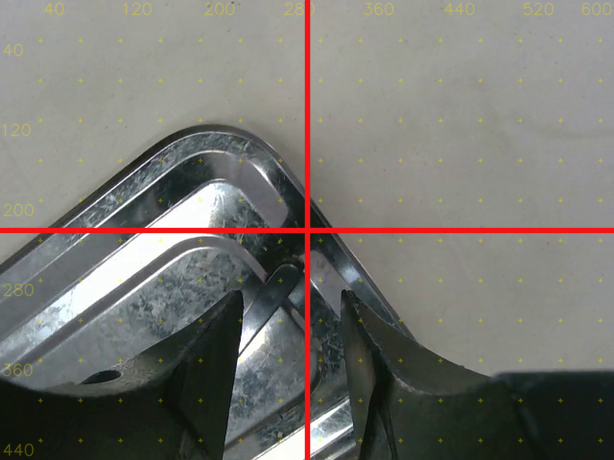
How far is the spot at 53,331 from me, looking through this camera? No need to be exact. The depth is 163 mm.
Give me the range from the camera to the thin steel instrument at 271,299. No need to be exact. About 164 mm.
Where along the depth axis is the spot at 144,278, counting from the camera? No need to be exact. That's 160 mm.
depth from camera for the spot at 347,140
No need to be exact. Its depth is about 151 mm.
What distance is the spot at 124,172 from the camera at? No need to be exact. Close to 150 mm.
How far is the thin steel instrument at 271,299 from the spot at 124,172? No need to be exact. That's roughly 80 mm.
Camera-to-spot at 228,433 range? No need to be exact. Depth: 177 mm.
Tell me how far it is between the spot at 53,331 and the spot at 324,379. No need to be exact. Somewhere around 123 mm.
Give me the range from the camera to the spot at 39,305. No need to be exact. Maybe 160 mm.
